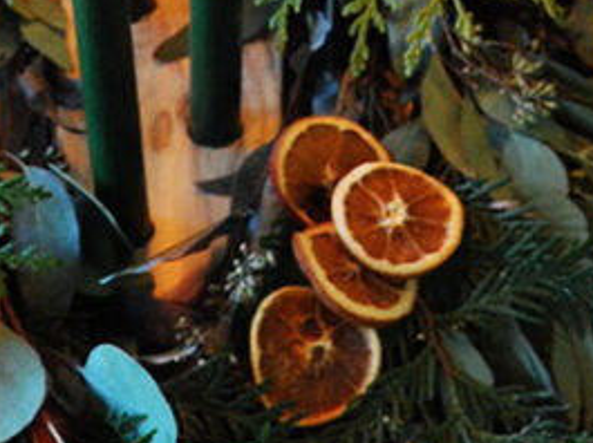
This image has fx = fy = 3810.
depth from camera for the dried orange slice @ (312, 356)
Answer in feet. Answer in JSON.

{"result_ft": 4.3}

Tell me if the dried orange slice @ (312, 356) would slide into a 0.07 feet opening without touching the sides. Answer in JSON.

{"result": false}

